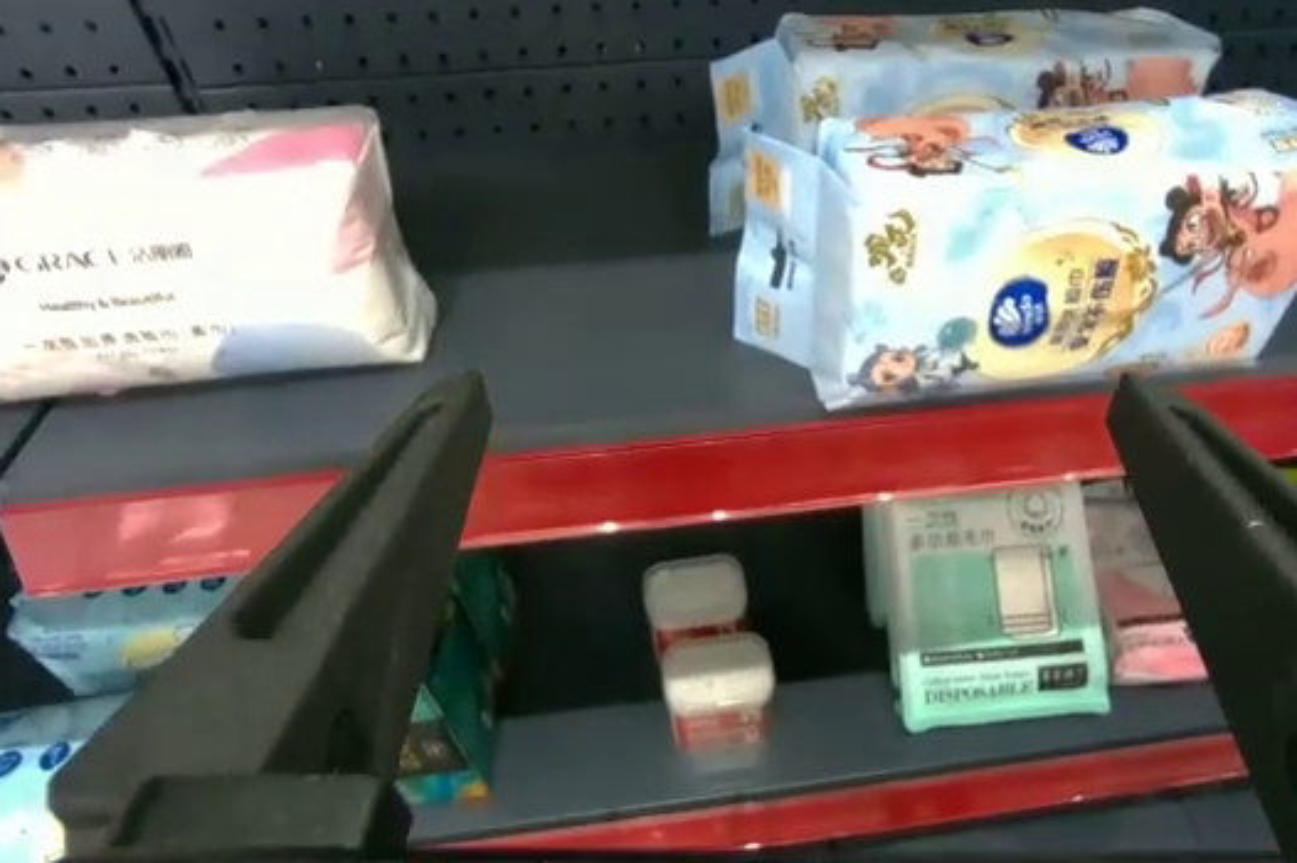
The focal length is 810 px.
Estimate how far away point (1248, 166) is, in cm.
29.4
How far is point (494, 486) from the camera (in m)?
0.335
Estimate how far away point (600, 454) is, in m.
0.337
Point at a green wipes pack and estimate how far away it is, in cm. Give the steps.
Position in the image: (994, 617)
Edge pixels: (889, 620), (1095, 596)
Span in the image = √((1095 - 889)² + (620 - 596)²) = 207 px
Actual span ≈ 17.9 cm
Distance = focal length × actual span / span in the image = 810 × 17.9 / 207 = 70.0 cm
